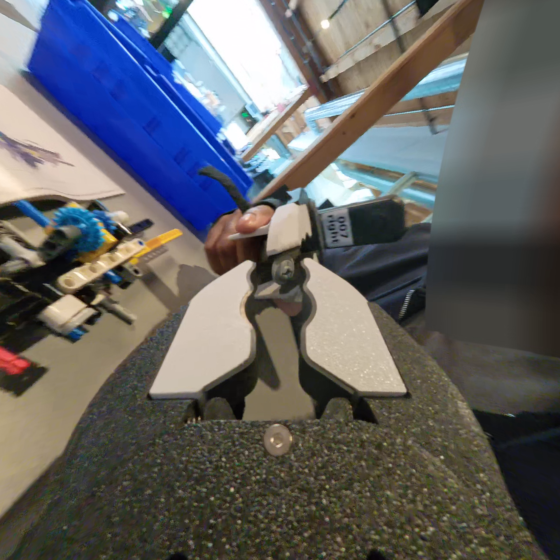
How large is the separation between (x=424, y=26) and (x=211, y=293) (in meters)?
4.079

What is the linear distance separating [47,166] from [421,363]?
11.66 inches

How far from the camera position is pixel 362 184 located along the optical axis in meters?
4.599

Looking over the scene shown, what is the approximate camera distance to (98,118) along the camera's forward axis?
0.983ft

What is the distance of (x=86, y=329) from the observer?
0.139 m

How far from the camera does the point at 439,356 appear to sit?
0.255 metres

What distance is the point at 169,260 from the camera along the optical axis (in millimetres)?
255

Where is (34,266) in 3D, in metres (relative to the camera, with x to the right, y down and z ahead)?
(-0.106, -0.006, 0.102)

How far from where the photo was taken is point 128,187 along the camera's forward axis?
0.287 m

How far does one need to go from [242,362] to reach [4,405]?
10.8 cm

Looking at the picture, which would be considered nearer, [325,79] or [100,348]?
[100,348]

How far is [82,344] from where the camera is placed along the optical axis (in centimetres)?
13.4

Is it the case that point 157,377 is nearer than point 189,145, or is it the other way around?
point 157,377

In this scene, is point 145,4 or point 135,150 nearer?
point 135,150

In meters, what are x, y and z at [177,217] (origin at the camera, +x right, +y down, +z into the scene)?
(-0.149, -0.091, 0.342)

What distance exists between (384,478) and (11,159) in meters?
0.258

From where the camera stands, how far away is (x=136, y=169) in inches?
12.96

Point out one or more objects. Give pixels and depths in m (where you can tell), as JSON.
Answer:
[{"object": "blue bin", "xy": [121, 115], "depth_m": 0.297}, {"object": "open instruction booklet", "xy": [36, 169]}, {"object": "part-built lego model", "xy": [75, 257], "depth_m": 0.122}]
